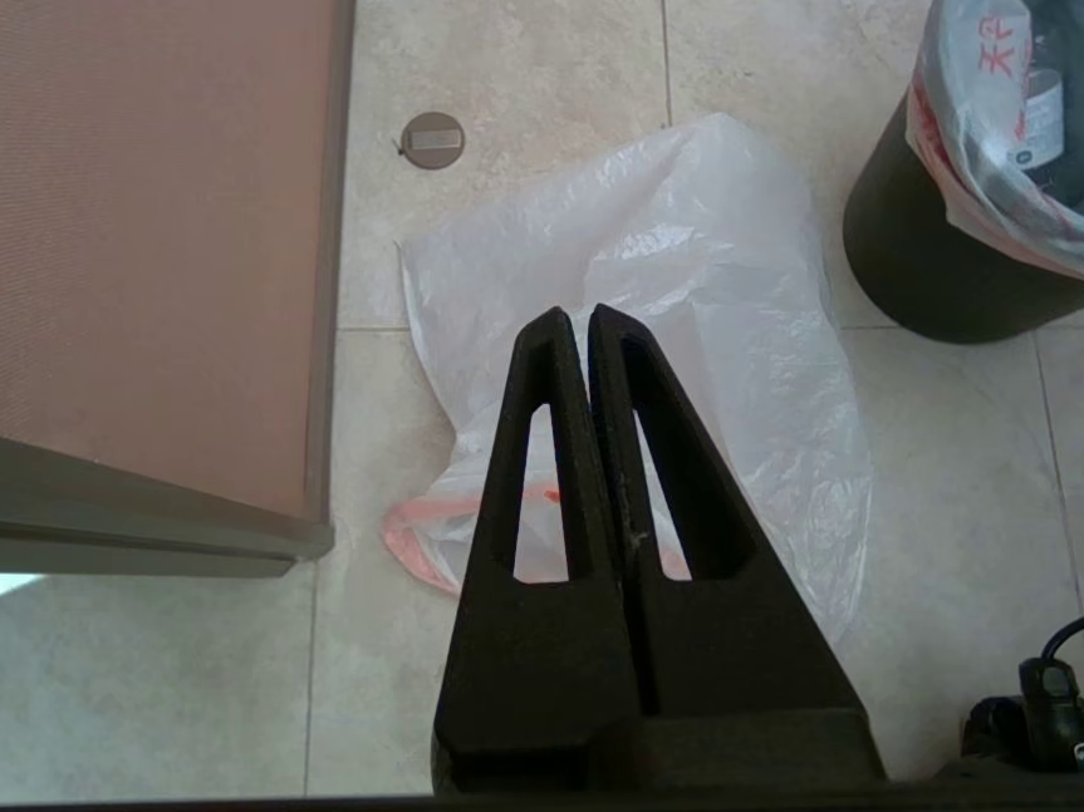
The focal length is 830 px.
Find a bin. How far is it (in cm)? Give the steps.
Pixel: (928, 275)
Endpoints: (858, 178), (1034, 329)
Apparent size = √((1034 − 858)² + (329 − 178)²) = 232 px
True size ≈ 17.6 cm
Distance from the camera = focal length × true size / apparent size = 830 × 17.6 / 232 = 63.0 cm
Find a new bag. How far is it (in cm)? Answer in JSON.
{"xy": [715, 275], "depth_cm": 56.7}
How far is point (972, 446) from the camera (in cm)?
68.9
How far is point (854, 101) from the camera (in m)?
0.792
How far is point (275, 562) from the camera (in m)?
0.578
